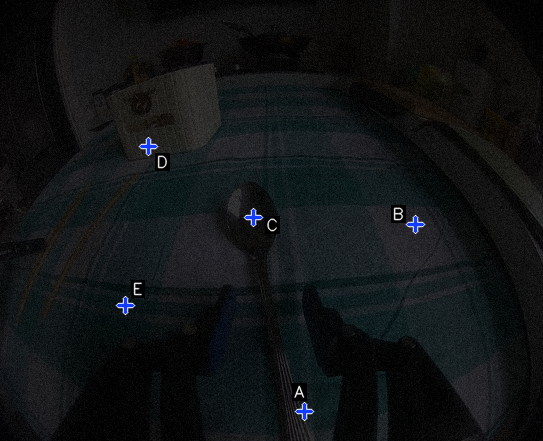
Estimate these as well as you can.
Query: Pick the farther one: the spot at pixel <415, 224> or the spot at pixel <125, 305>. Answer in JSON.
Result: {"value": "spot at pixel <415, 224>"}
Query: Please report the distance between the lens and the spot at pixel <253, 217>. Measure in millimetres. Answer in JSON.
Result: {"value_mm": 166}
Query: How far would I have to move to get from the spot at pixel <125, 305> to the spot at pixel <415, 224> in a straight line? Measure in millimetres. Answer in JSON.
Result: {"value_mm": 271}
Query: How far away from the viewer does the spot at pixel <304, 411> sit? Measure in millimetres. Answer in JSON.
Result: {"value_mm": 84}
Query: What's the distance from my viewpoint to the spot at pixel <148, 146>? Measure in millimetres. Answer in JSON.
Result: {"value_mm": 268}
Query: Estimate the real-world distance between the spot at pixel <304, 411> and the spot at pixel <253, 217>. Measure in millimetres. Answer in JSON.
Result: {"value_mm": 143}
